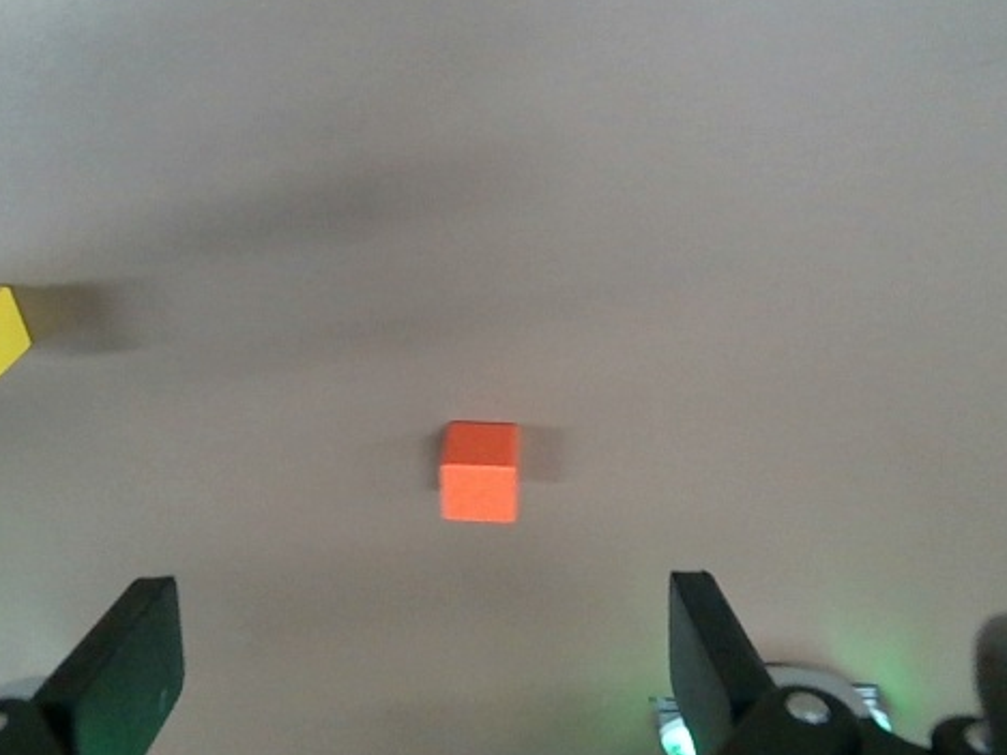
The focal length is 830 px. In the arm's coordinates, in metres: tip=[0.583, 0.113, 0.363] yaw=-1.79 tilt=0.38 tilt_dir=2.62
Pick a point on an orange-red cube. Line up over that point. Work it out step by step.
Orange-red cube: pixel (482, 451)
Going straight down, the gripper lands at: (526, 97)
Error right in the image ~ -0.026 m
Error up in the image ~ -0.239 m
Image right, in the arm's axes = (cos(yaw), sin(yaw)) = (cos(-1.79), sin(-1.79)) = (-0.217, -0.976)
Image up, in the arm's axes = (-sin(yaw), cos(yaw)) = (0.976, -0.217)
Move = error right * image right + error up * image up = -0.026 * (-0.217, -0.976) + (-0.239) * (0.976, -0.217) = (-0.228, 0.077) m
Goal = tip + move = (0.583, 0.113) + (-0.228, 0.077) = (0.355, 0.190) m
Length of the move = sqrt((-0.228)**2 + 0.077**2) = 0.241 m
Lined up before the move (within 0.02 m)? 0.241 >= 0.02, so no
